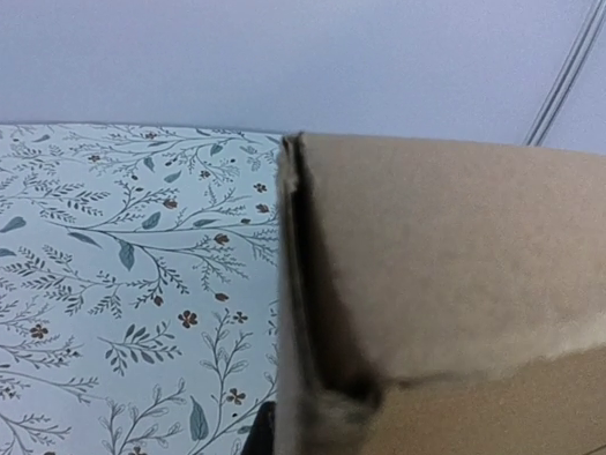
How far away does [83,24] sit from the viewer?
398 millimetres

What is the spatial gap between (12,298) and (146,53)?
34.8 centimetres

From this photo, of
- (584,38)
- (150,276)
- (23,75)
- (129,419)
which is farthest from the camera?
(584,38)

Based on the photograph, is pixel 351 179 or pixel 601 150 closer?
pixel 351 179

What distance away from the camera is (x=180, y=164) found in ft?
1.55

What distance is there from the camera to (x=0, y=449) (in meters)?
0.18

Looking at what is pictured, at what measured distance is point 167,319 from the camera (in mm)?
312

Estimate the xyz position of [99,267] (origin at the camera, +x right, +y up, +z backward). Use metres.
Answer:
(-0.185, -0.038, -0.327)

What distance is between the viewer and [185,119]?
54.1 centimetres

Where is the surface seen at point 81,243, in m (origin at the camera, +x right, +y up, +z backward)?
(-0.214, -0.016, -0.339)

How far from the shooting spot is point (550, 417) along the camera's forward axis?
0.14m

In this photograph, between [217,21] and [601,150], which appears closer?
[217,21]

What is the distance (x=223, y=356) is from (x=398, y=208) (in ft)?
0.90

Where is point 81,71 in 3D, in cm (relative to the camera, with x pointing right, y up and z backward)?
(-29.4, 20.7, -43.7)

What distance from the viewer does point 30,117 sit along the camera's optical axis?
0.45 meters

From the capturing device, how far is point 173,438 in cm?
24.0

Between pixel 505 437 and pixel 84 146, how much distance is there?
520 millimetres

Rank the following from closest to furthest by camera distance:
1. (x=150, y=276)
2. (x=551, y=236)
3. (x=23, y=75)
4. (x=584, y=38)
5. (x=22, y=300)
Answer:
(x=551, y=236)
(x=22, y=300)
(x=150, y=276)
(x=23, y=75)
(x=584, y=38)

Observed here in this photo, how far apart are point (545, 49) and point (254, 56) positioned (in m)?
0.58

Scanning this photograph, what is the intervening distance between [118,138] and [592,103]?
0.89 meters

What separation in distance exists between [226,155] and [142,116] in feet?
0.46

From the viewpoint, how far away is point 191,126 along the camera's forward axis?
0.55 m
